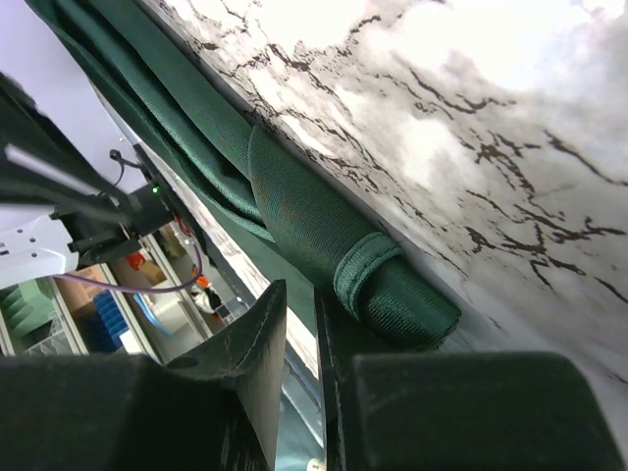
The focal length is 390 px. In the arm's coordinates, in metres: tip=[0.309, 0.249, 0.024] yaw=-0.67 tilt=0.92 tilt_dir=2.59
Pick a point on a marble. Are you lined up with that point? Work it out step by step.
Marble: pixel (467, 120)
Going straight down, the gripper lands at: (300, 288)
Offset right in the image ≈ 0.035 m
Offset up in the image ≈ 0.096 m
Image right, in the arm's axes = (cos(yaw), sin(yaw)) = (cos(-0.67), sin(-0.67)) = (0.784, -0.621)
Image up, in the arm's axes = (-sin(yaw), cos(yaw)) = (0.621, 0.784)
Move = offset right × image right + offset up × image up = 0.035 × (0.784, -0.621) + 0.096 × (0.621, 0.784) = (0.087, 0.054) m
Goal = tip + move = (0.309, 0.249) + (0.087, 0.054) = (0.396, 0.303) m
Distance to move = √(0.087² + 0.054²) = 0.102 m
Lined up (within 0.02 m)? 0.102 ≥ 0.02, so no
